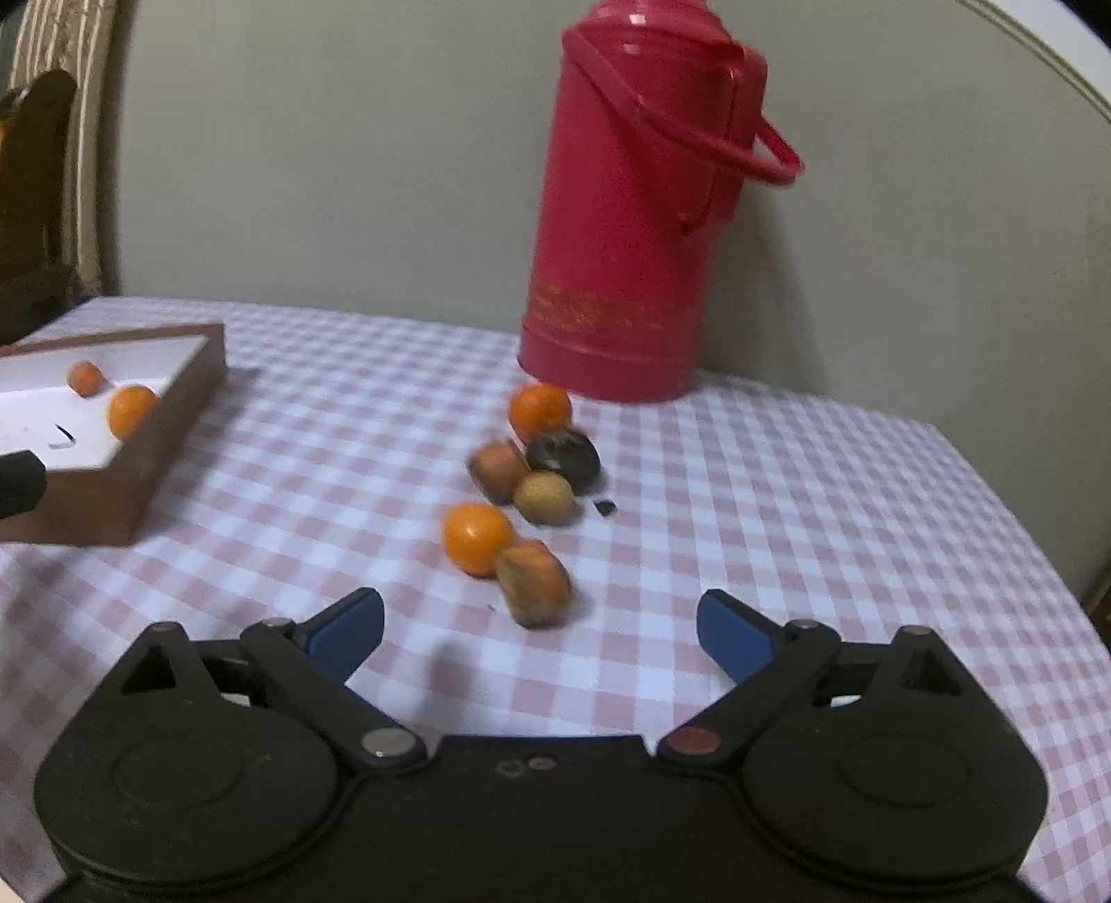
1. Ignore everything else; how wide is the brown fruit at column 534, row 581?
1.0 inches.
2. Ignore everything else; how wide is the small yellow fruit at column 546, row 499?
1.2 inches.
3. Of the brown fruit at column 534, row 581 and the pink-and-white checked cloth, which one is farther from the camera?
The pink-and-white checked cloth.
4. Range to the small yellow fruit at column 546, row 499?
9.7 inches.
